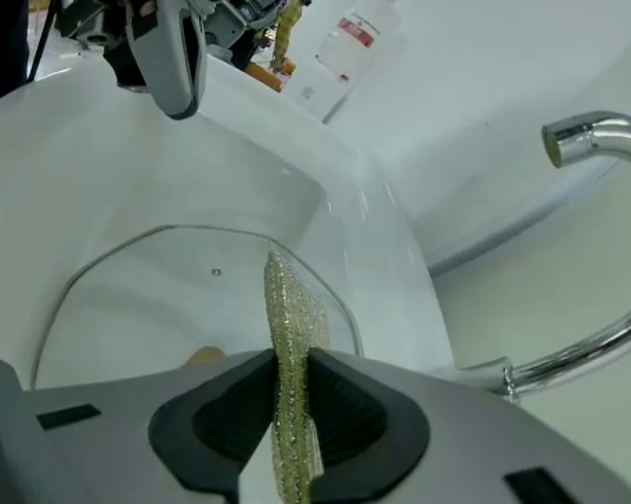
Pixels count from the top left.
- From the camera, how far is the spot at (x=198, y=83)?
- Approximately 0.120 m.
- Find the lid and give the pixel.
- (x=169, y=298)
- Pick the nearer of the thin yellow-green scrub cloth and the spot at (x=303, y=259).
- The thin yellow-green scrub cloth.
